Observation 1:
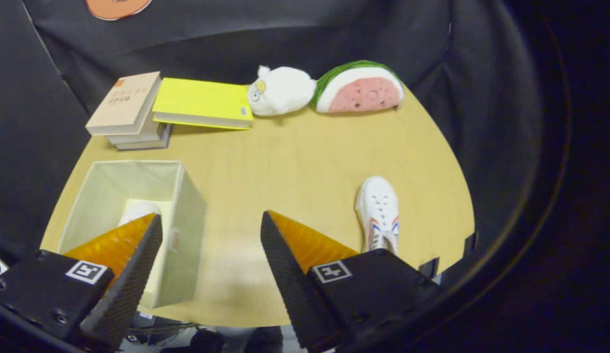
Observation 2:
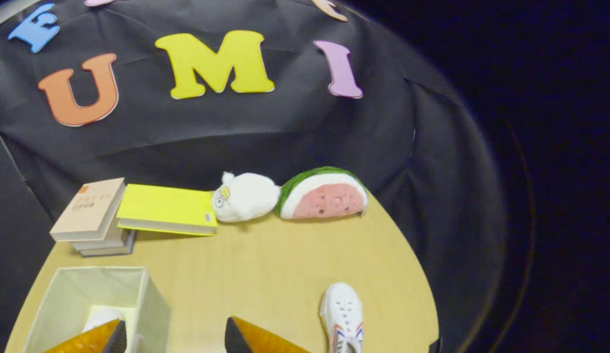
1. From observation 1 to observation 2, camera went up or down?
up
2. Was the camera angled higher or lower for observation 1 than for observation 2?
lower
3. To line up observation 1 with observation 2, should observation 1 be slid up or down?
down
